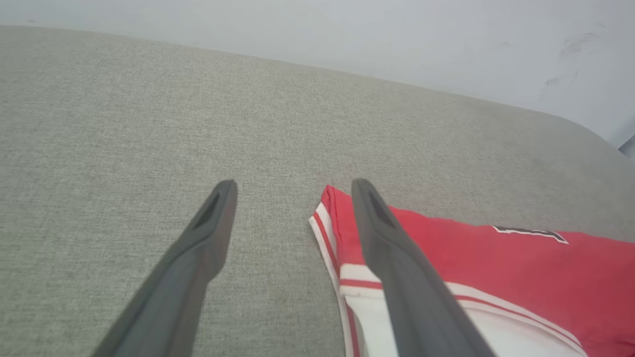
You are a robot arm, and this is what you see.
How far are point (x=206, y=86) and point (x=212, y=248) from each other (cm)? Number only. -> 26.1
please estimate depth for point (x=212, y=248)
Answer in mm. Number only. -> 80
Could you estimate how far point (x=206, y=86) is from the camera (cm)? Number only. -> 29.6
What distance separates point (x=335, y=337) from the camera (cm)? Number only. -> 16.4
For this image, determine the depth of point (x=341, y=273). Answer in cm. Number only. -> 17.6
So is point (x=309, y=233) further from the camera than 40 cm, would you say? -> no
